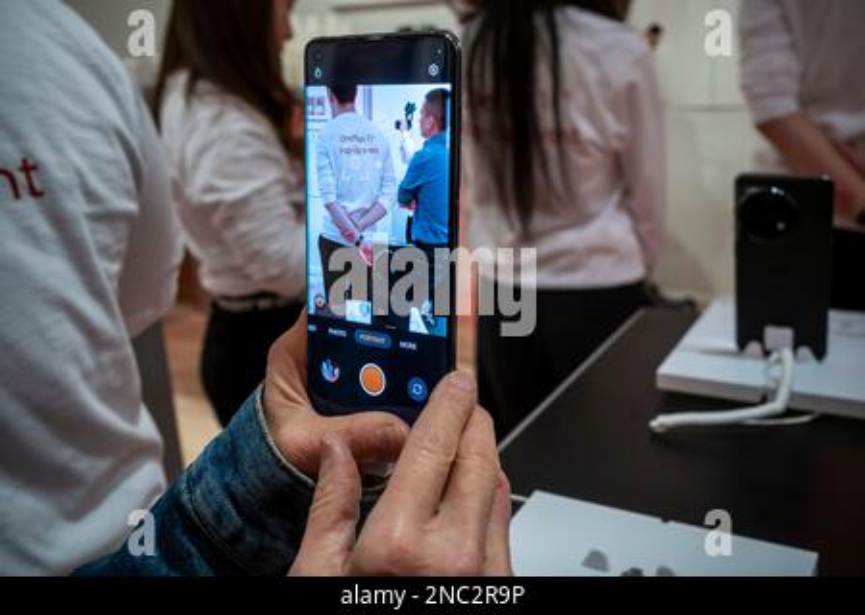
<question>Please tell me the depth of the denim sleeve as seen from the camera.
1: 57.9 cm
2: 127.1 cm
3: 26.4 cm
4: 278.9 cm</question>
<answer>1: 57.9 cm</answer>
<question>the phone rear camera module further than 45 cm from cam
1: Yes
2: No</question>
<answer>1: Yes</answer>
<question>What distance is the smartphone at 381,220 from the camera at?
1: 81.3 cm
2: 34.4 cm
3: 52.9 cm</question>
<answer>3: 52.9 cm</answer>
<question>Which is further into the scene, the surface at 106,141 or the surface at 396,502?
1: the surface at 106,141
2: the surface at 396,502</question>
<answer>1: the surface at 106,141</answer>
<question>Estimate how far from the lens the surface at 544,147 is.
1: 215.8 cm
2: 107.9 cm</question>
<answer>2: 107.9 cm</answer>
<question>What is the depth value of the surface at 562,312?
1: 56.7 cm
2: 28.2 cm
3: 114.0 cm
4: 14.0 cm</question>
<answer>3: 114.0 cm</answer>
